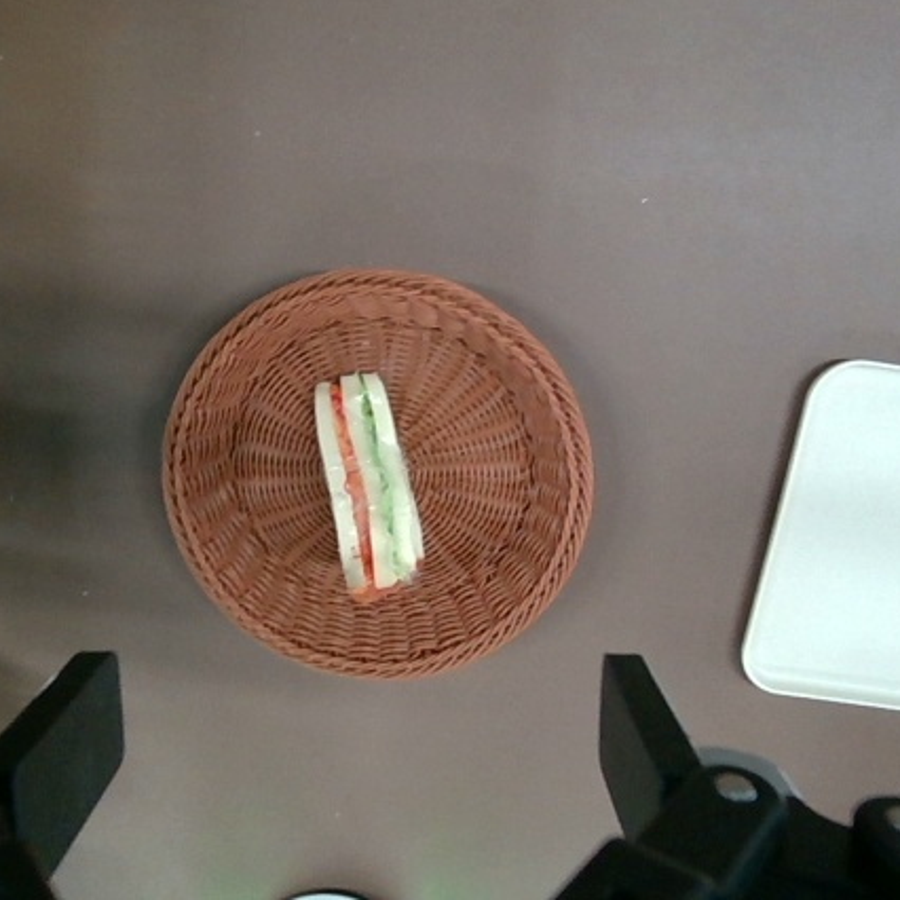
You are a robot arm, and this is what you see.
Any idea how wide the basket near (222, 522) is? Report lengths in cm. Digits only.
29.4
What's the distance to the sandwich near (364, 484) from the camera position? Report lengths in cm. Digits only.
52.2
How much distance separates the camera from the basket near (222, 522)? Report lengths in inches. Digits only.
23.6
